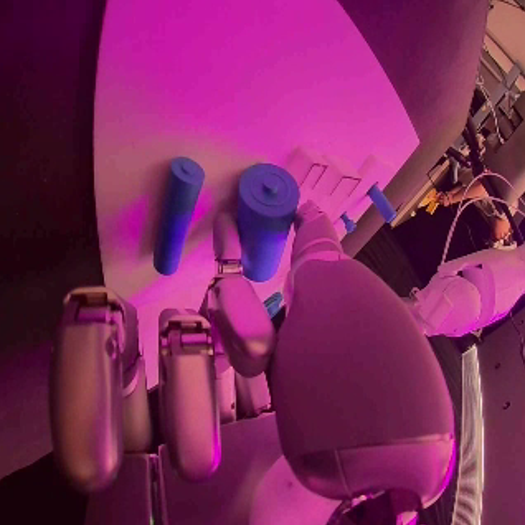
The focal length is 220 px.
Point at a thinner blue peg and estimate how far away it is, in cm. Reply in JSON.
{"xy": [179, 212], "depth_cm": 8.4}
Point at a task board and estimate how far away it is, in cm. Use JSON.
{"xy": [212, 56], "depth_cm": 5.9}
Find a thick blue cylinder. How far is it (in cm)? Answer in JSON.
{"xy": [264, 218], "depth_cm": 10.8}
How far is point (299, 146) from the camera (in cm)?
12.5
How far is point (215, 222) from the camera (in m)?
0.125
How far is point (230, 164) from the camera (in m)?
0.103
